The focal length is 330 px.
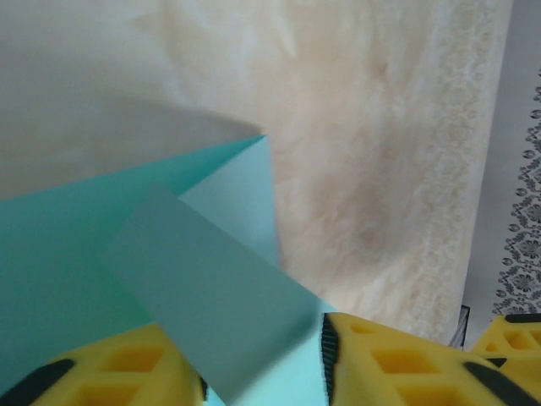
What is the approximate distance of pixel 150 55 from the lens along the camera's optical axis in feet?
0.275

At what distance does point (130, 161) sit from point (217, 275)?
0.037 m

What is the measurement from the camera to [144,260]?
80 millimetres

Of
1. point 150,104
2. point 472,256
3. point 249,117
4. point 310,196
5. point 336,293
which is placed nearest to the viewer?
point 150,104

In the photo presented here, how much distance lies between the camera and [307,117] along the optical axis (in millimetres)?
138

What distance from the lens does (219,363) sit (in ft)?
0.222

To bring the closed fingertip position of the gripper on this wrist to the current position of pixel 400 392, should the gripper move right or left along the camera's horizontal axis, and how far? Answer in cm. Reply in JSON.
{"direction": "right", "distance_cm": 2.2}

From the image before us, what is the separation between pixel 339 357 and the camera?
0.250 ft

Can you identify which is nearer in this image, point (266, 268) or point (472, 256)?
point (266, 268)

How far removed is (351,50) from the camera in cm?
15.5

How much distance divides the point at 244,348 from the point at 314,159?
9.6 centimetres

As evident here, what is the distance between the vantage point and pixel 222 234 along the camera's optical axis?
0.084 metres

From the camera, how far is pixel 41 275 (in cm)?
7.4

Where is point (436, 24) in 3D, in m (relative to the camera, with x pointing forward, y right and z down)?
(0.234, 0.122, -0.129)

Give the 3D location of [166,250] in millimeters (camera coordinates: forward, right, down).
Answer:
(80, -24, 11)

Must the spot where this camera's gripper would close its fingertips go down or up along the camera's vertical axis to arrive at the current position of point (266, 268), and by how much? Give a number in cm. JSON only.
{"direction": "up", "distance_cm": 1.9}

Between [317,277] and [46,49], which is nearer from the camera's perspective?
[46,49]

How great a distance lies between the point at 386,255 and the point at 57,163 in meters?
0.214

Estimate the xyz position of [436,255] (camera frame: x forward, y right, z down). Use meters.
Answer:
(0.348, 0.181, 0.052)

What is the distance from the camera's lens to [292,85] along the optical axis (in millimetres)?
128

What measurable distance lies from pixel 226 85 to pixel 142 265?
2.36 inches

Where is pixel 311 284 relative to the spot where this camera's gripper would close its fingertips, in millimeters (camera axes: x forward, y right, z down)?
(70, 22, 4)

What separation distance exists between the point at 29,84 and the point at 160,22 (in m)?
0.035

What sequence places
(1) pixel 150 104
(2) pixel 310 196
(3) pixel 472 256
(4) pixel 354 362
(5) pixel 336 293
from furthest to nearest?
(3) pixel 472 256 → (5) pixel 336 293 → (2) pixel 310 196 → (1) pixel 150 104 → (4) pixel 354 362

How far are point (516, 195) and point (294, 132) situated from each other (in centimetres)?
55.5

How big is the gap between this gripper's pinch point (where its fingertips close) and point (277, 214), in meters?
0.051

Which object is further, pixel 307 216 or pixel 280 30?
pixel 307 216
